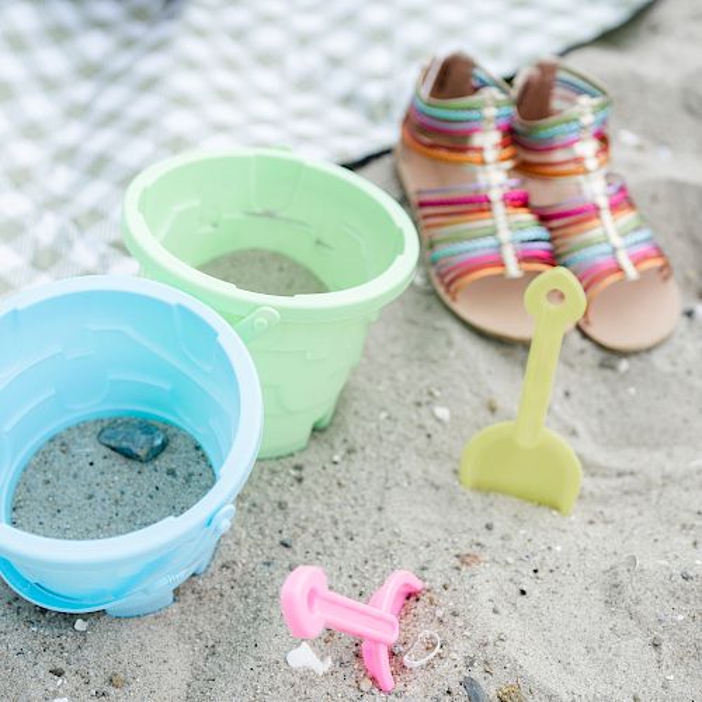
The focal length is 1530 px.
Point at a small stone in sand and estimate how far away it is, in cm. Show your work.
Position in the image: (134, 438)
Edge pixels: (98, 434), (167, 444)
Span in the image = sqrt((167 - 98)^2 + (444 - 434)^2) = 70 px
Actual span ≈ 3.7 cm
Distance from the camera = focal length * actual span / span in the image = 1530 * 3.7 / 70 = 80.9 cm
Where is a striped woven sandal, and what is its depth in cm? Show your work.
Position in the image: (590, 208)
Edge pixels: (534, 68), (646, 346)
Span in the image = sqrt((646 - 534)^2 + (346 - 68)^2) = 300 px
Actual span ≈ 18.9 cm
Distance from the camera = focal length * actual span / span in the image = 1530 * 18.9 / 300 = 96.4 cm
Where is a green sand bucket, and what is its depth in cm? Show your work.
Position in the image: (295, 230)
Edge pixels: (183, 155), (357, 362)
Span in the image = sqrt((357 - 183)^2 + (362 - 155)^2) = 270 px
Actual span ≈ 15.3 cm
Distance from the camera = focal length * actual span / span in the image = 1530 * 15.3 / 270 = 86.7 cm
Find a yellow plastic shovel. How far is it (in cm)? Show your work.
Position in the image: (527, 437)
Edge pixels: (515, 496), (560, 268)
Span in the image = sqrt((560 - 515)^2 + (496 - 268)^2) = 232 px
Actual span ≈ 12.5 cm
Distance from the camera = focal length * actual span / span in the image = 1530 * 12.5 / 232 = 82.4 cm
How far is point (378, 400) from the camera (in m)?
0.900
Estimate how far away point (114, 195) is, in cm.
99.0
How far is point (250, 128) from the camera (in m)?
1.050
